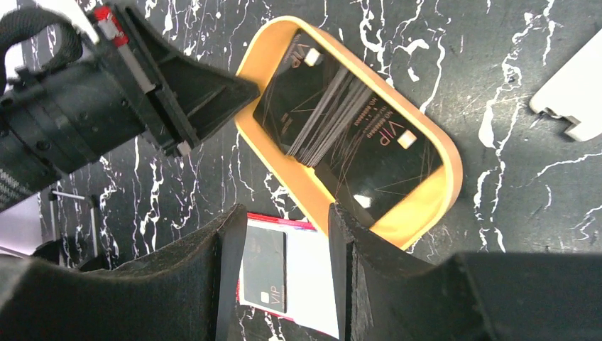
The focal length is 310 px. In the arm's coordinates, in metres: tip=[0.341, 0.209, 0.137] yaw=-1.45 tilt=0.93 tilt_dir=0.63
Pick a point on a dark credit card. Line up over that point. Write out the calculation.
Dark credit card: at (264, 256)
Spot straight below the gripper: (363, 184)
Error right in the image: about -0.107 m
Error up in the image: about -0.081 m
Image right, in the arm's axes = (cos(yaw), sin(yaw)) = (cos(-1.45), sin(-1.45)) = (0.121, -0.993)
Image up, in the arm's axes = (-sin(yaw), cos(yaw)) = (0.993, 0.121)
Move = error right * image right + error up * image up = -0.107 * (0.121, -0.993) + (-0.081) * (0.993, 0.121) = (-0.093, 0.096) m
New position = tip + move = (0.341, 0.209) + (-0.093, 0.096) = (0.248, 0.305) m
Length of the move = sqrt((-0.093)^2 + 0.096^2) = 0.134 m
Already lined up (within 0.02 m)? 0.134 >= 0.02, so no
